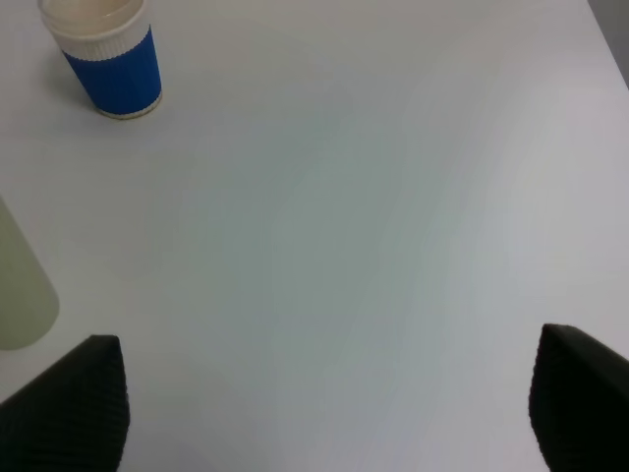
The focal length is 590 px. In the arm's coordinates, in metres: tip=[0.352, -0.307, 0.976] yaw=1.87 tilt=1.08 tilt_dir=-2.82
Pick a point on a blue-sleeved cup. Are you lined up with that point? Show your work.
Blue-sleeved cup: pixel (103, 36)
Going straight down, the gripper lands: below the picture
Error right in the picture ≈ -0.151 m
Error up in the picture ≈ 0.317 m
Picture right, in the arm's axes = (cos(yaw), sin(yaw)) = (cos(1.87), sin(1.87)) = (-0.295, 0.956)
Picture up, in the arm's axes = (-sin(yaw), cos(yaw)) = (-0.956, -0.295)
Move = error right · picture right + error up · picture up = -0.151 · (-0.295, 0.956) + 0.317 · (-0.956, -0.295) = (-0.259, -0.238) m
New position = tip + move = (0.352, -0.307) + (-0.259, -0.238) = (0.093, -0.545) m
Length of the move = √((-0.259)² + (-0.238)²) = 0.352 m
Lined up (within 0.02 m)? 0.352 ≥ 0.02, so no
